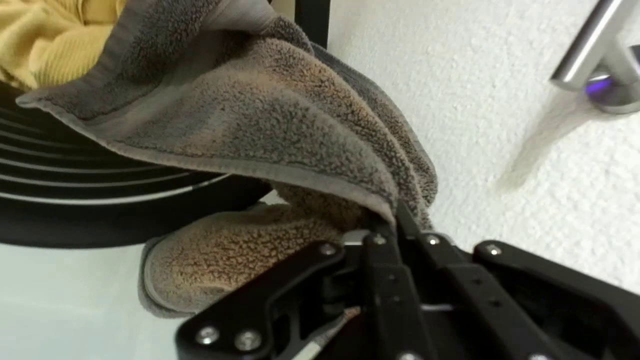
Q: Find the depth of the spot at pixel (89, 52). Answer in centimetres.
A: 53.2cm.
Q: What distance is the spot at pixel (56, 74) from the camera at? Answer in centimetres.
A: 54.2cm.
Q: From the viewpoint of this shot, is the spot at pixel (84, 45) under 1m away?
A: Yes.
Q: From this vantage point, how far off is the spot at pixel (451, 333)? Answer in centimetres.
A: 8.7cm.
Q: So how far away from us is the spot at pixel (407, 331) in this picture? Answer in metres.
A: 0.077m.
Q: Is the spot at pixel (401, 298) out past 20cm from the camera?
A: No.
